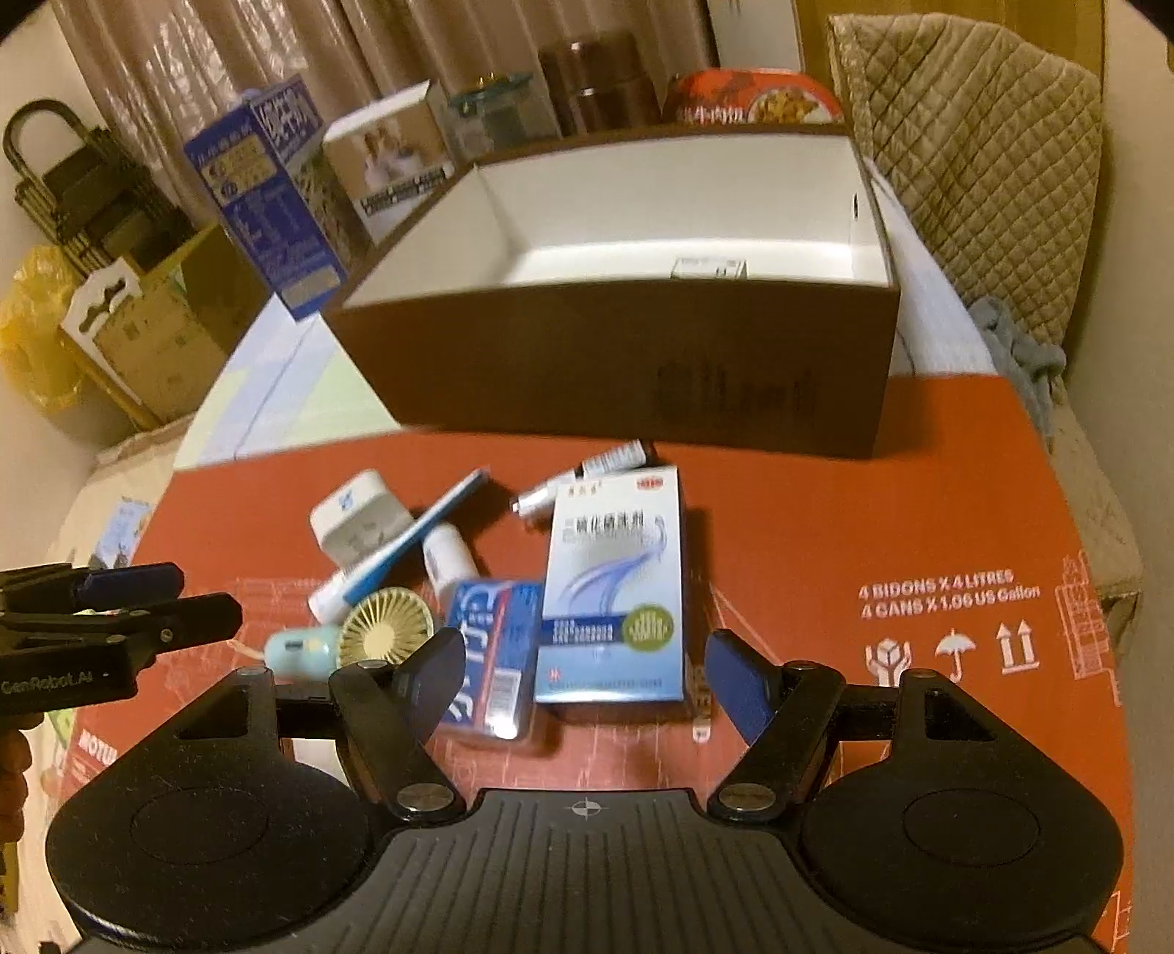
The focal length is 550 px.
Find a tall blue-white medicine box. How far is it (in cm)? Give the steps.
Location: (613, 595)
Endpoints: (544, 586), (685, 584)
Size in the image = √((685 - 544)² + (586 - 584)²) = 141 px
Actual size ≈ 6.4 cm
Distance from the camera = focal length × actual size / size in the image = 550 × 6.4 / 141 = 25.0 cm
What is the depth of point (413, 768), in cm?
6.3
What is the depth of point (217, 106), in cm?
104.3
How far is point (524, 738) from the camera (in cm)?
22.9
